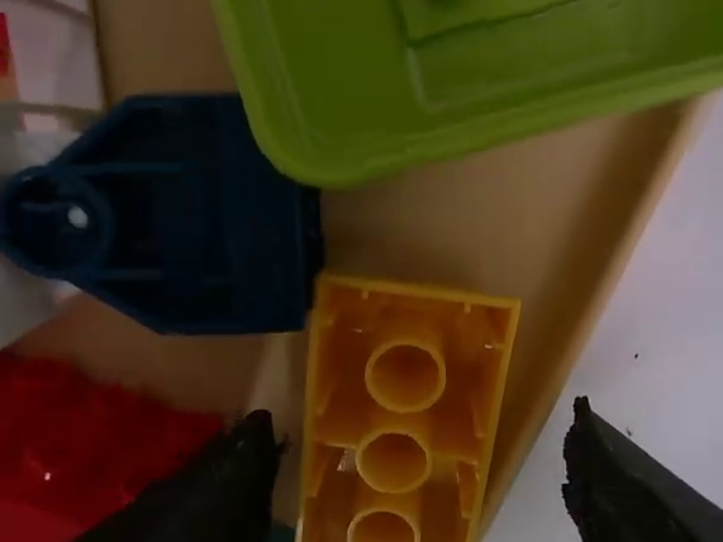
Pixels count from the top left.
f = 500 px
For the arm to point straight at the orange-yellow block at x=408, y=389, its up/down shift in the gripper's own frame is 0.019 m up.
